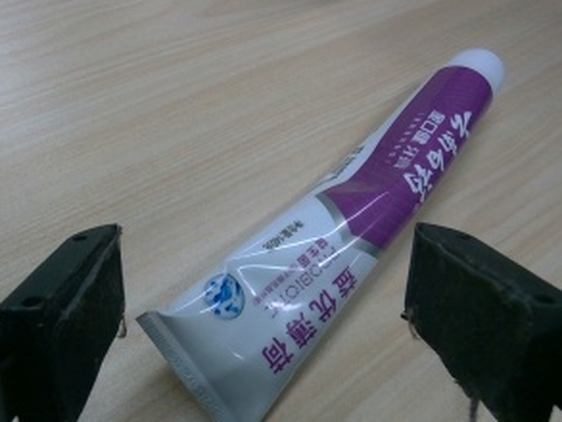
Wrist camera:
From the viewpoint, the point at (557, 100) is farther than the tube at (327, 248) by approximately 12 cm.
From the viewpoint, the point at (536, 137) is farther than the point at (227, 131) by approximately 4 cm.
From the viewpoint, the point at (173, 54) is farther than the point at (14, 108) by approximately 4 cm.
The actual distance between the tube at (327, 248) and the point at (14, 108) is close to 14 cm.
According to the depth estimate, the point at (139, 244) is 14 cm from the camera.
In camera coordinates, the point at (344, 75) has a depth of 22 cm.
